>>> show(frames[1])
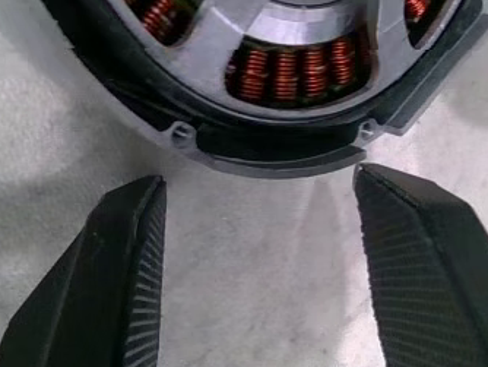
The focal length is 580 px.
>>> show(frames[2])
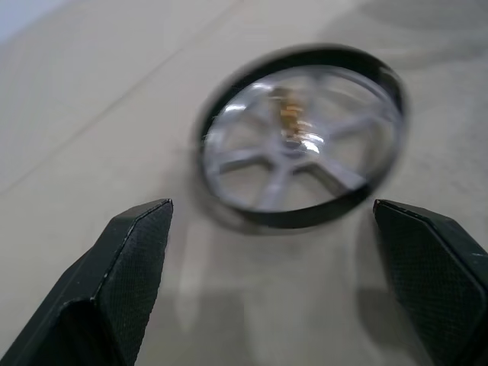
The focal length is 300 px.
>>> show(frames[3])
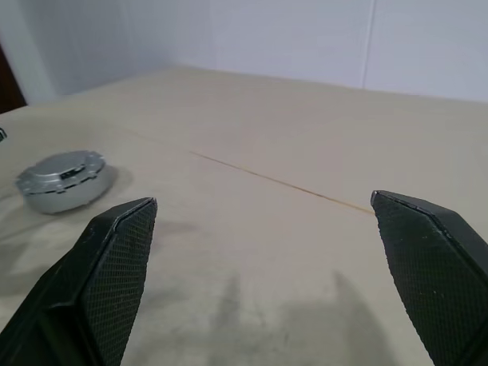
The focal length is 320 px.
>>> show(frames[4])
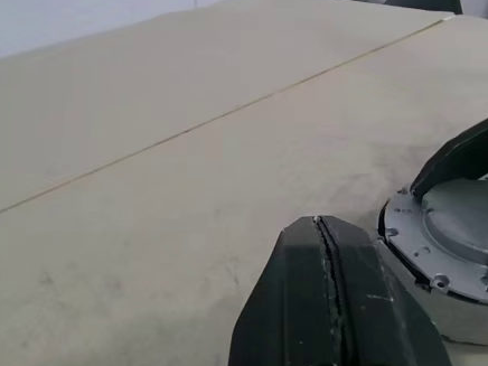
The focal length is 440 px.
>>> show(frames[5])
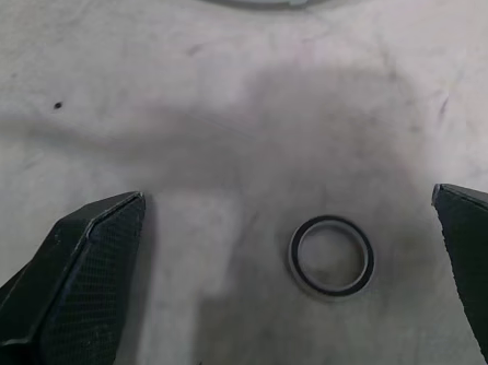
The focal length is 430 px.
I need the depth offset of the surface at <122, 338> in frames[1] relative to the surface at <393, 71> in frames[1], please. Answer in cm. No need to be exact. -3 cm
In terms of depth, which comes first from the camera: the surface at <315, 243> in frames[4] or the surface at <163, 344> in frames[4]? the surface at <315, 243> in frames[4]
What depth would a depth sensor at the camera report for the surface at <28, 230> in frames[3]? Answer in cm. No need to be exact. 27 cm
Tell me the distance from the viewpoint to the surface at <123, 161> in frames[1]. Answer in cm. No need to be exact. 10 cm
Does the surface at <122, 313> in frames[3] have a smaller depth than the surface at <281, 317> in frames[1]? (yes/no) yes
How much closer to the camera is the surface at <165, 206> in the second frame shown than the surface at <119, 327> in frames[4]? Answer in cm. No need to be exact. 12 cm
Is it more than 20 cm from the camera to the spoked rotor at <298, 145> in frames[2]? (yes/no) no
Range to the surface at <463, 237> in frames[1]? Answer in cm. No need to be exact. 8 cm
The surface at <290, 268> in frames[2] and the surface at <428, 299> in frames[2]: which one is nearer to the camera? the surface at <428, 299> in frames[2]
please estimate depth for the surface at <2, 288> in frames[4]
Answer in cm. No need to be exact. 25 cm
